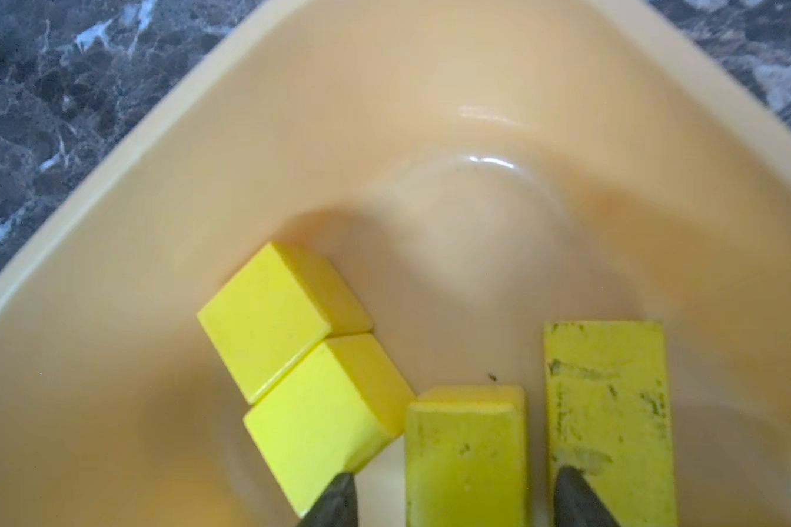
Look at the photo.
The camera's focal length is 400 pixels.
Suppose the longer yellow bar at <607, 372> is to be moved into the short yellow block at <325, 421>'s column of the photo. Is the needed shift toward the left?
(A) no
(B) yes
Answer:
B
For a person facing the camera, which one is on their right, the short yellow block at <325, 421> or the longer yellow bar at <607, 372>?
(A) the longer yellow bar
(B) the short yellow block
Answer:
B
